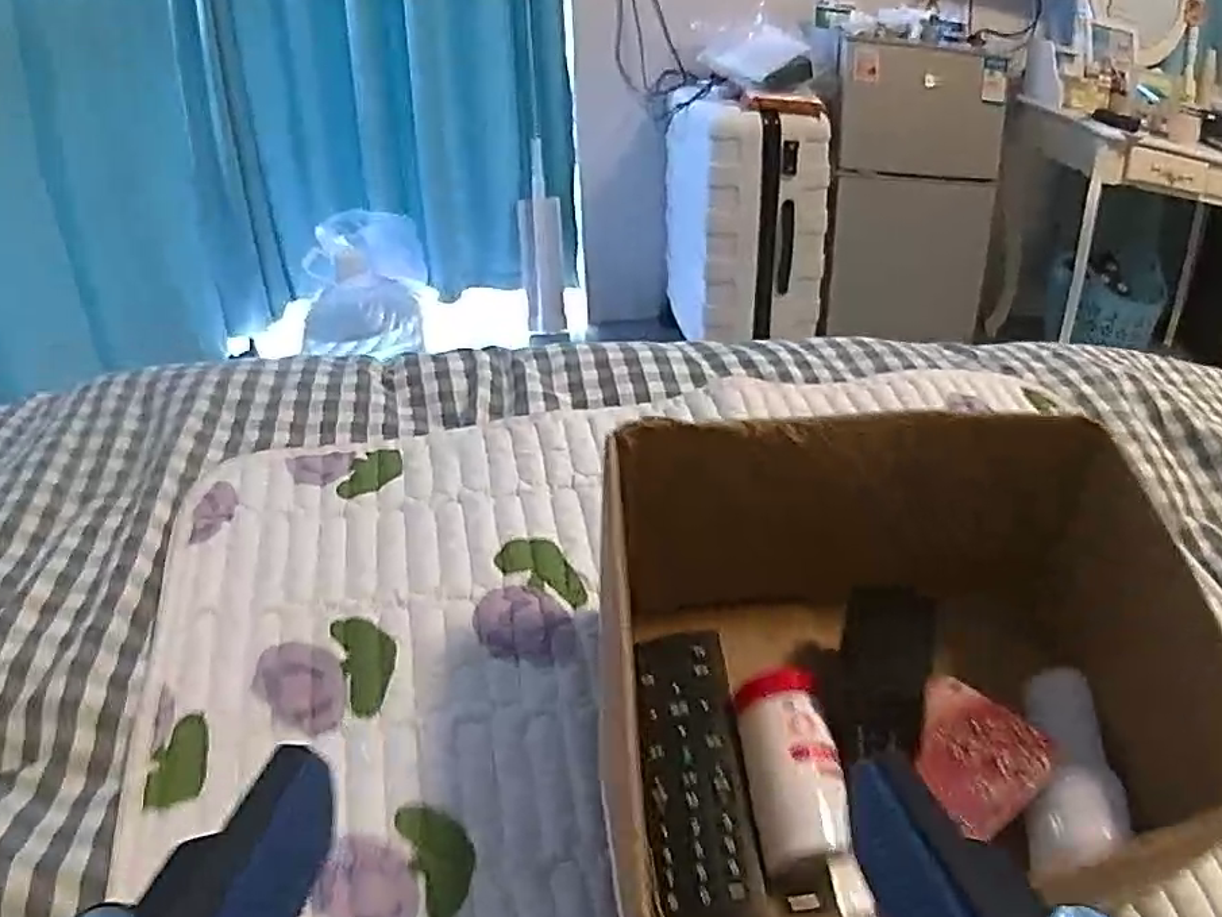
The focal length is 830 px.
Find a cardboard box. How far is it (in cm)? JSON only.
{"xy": [1021, 521], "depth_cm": 34.9}
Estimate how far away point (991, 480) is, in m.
0.330
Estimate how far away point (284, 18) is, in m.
1.646
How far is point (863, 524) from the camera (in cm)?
34.4
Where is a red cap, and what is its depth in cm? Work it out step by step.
Position in the image: (789, 679)
Endpoints: (733, 696), (815, 677)
Size in the image = √((815 − 733)² + (696 − 677)²) = 84 px
Real size ≈ 3.2 cm
Distance from the camera = focal length × real size ÷ size in the image = 830 × 3.2 ÷ 84 = 31.6 cm
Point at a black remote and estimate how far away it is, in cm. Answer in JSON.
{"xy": [705, 869], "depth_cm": 27.7}
